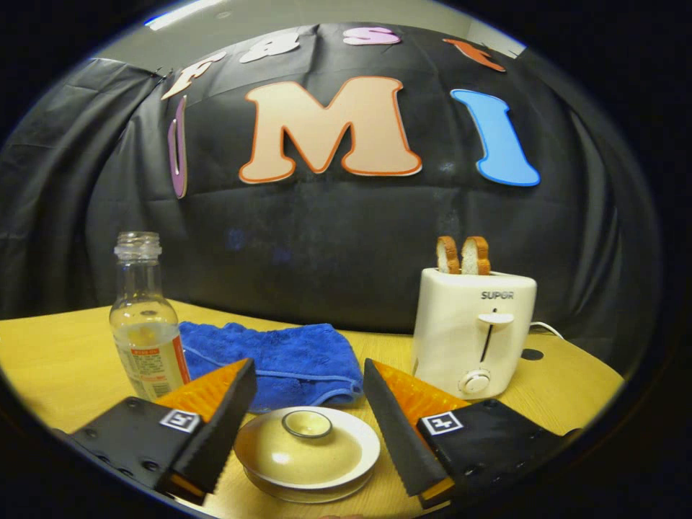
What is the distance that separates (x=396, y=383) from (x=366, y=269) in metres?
0.36

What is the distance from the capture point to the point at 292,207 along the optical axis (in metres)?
0.46

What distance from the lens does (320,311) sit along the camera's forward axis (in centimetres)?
50.7

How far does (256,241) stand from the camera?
19.19 inches

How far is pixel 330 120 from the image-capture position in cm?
41.7

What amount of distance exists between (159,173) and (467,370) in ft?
3.09

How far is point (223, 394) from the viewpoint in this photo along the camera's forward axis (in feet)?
0.26

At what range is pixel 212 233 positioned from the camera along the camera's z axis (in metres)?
0.50

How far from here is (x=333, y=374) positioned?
0.786 ft

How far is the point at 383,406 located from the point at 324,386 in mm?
159

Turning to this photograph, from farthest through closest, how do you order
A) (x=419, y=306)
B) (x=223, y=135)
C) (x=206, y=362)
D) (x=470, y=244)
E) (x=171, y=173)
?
1. (x=171, y=173)
2. (x=223, y=135)
3. (x=419, y=306)
4. (x=470, y=244)
5. (x=206, y=362)

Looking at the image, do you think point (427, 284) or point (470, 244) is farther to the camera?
point (470, 244)

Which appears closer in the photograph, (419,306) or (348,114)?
(419,306)

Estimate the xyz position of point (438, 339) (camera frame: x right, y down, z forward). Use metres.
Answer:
(0.104, 0.097, 0.225)

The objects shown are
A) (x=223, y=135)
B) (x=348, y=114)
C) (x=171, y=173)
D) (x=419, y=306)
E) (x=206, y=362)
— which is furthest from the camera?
(x=171, y=173)

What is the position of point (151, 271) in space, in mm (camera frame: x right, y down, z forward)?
(-153, 10, 134)

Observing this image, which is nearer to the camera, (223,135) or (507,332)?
(507,332)

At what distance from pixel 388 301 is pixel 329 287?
130 millimetres

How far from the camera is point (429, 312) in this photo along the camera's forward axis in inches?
9.79

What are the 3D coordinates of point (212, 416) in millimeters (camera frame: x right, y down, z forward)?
(-51, 72, 60)

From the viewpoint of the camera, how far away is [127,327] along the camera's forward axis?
10.7 cm

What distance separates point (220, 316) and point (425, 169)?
0.63 m

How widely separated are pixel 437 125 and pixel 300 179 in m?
0.33
